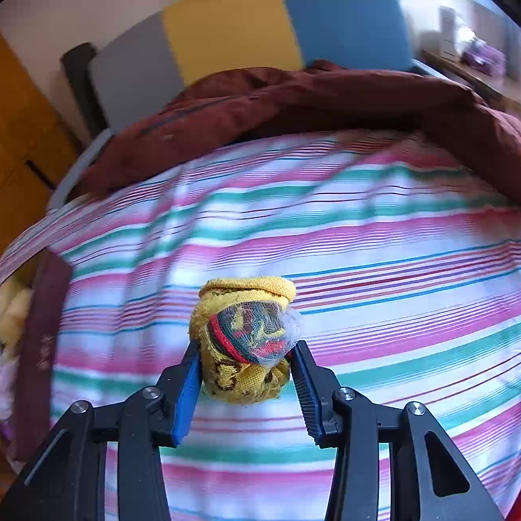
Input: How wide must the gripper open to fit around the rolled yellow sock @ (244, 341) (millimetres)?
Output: 45 millimetres.
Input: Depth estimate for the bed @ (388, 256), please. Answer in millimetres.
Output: 171 millimetres.
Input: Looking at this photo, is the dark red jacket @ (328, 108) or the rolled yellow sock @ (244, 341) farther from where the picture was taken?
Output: The dark red jacket.
